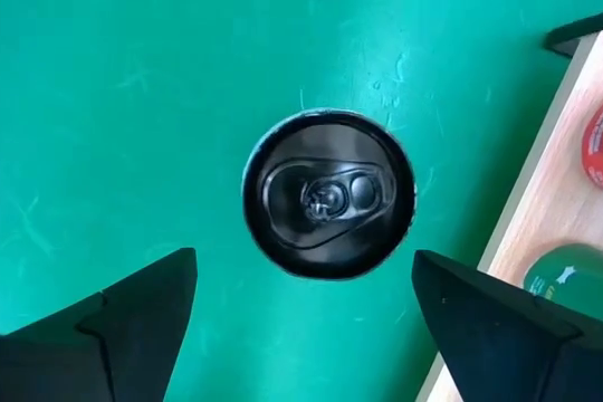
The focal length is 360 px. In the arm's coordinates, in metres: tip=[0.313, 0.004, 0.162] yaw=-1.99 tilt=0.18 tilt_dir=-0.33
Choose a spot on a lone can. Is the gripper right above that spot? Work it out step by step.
Lone can: at (328, 208)
Where the gripper would land: (305, 252)
Error right in the image ≈ 0.006 m
Error up in the image ≈ 0.015 m
Image right, in the arm's axes = (cos(yaw), sin(yaw)) = (cos(-1.99), sin(-1.99)) = (-0.407, -0.913)
Image up, in the arm's axes = (-sin(yaw), cos(yaw)) = (0.913, -0.407)
Move = error right · image right + error up · image up = 0.006 · (-0.407, -0.913) + 0.015 · (0.913, -0.407) = (0.011, -0.012) m
Target = tip + move = (0.313, 0.004) + (0.011, -0.012) = (0.324, -0.008) m
Length of the move = √(0.011² + (-0.012)²) = 0.016 m
Lined up (within 0.02 m)? 0.016 < 0.02, so yes
